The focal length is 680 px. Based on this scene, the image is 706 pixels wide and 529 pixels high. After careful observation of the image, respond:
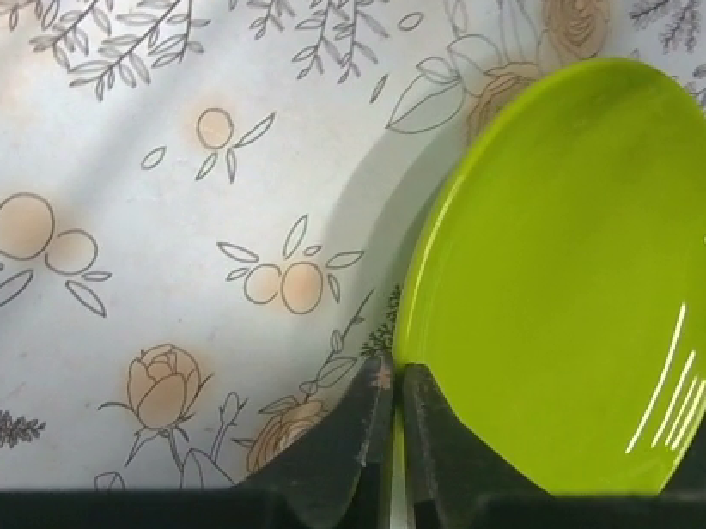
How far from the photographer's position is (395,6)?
0.167 m

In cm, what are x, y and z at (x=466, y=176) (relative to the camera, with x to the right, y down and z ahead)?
(2.8, -2.1, 16.2)

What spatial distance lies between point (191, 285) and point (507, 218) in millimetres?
86

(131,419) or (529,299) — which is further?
(529,299)

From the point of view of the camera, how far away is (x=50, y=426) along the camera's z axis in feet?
0.464

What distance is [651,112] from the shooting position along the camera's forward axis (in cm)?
19.6

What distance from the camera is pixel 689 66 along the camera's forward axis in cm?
22.3

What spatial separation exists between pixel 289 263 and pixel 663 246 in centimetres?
13.1

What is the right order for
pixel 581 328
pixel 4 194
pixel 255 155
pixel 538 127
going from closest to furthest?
pixel 4 194 < pixel 255 155 < pixel 538 127 < pixel 581 328

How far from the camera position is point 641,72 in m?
0.184

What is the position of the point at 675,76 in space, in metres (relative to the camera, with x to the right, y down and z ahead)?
(0.109, -0.063, 0.220)

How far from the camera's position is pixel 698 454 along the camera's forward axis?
0.860ft

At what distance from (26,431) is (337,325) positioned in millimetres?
72

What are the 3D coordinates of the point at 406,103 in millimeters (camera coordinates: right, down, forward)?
(14, -40, 172)

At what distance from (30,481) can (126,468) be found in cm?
1.9

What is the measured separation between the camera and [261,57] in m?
0.152

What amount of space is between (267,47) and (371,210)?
4.6 centimetres

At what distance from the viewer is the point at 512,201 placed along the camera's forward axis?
0.601 ft

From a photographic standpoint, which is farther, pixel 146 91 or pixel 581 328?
pixel 581 328

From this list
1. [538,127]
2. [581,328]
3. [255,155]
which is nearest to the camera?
[255,155]

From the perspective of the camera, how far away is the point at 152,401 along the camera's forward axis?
0.495 feet

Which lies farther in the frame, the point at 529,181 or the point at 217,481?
the point at 529,181
